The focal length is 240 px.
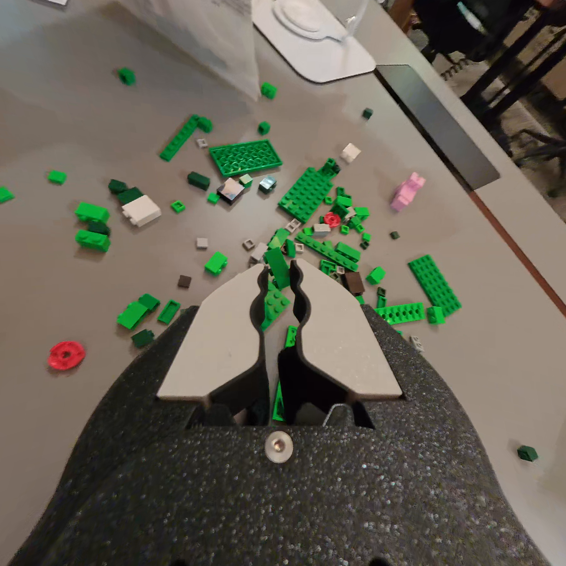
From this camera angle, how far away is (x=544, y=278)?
1.037 ft

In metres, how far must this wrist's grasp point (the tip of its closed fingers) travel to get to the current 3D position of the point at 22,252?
0.166

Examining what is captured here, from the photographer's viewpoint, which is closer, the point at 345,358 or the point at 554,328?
the point at 345,358

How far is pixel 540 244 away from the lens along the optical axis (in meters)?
0.344

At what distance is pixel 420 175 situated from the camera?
315 mm

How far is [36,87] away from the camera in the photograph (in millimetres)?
194

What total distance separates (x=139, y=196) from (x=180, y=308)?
0.093m

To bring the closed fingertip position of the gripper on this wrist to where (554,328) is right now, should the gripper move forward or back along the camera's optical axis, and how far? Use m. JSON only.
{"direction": "forward", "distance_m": 0.142}

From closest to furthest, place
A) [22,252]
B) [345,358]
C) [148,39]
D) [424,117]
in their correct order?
1. [345,358]
2. [22,252]
3. [148,39]
4. [424,117]

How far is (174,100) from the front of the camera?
23.3 cm

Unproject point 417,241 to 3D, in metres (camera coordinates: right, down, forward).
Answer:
(0.151, -0.047, 0.268)

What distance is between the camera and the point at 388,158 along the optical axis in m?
0.307

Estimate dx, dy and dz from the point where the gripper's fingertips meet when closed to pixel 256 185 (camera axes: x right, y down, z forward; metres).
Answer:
(-0.024, -0.084, 0.084)

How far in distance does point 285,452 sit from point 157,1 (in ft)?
1.116

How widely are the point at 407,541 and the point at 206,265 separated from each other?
168 mm

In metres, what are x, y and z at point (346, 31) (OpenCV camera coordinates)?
(0.103, -0.407, 0.384)

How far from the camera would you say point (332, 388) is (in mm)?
66

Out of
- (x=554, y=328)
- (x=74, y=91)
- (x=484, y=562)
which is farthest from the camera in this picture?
(x=554, y=328)

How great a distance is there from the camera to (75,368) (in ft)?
0.457

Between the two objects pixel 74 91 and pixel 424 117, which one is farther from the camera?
pixel 424 117

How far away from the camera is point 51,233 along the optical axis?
16.1 centimetres

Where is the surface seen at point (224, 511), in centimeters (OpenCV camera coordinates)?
(-1.0, 4.0, 4.1)

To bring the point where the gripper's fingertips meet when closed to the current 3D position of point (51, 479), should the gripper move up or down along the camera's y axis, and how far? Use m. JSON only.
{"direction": "down", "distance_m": 0.110}

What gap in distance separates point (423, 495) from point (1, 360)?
0.659 feet

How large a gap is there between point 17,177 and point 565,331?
22.07 inches

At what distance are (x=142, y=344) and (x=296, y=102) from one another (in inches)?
12.31
